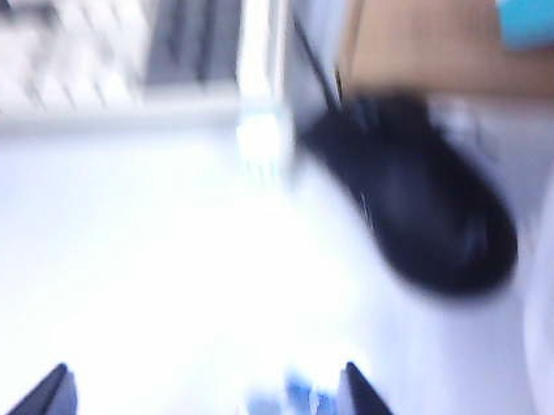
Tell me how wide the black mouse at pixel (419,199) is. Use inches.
About 2.2 inches across.
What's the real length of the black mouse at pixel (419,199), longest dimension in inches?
My estimate is 4.4 inches.
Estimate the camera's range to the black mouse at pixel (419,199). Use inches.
That's 10.5 inches.
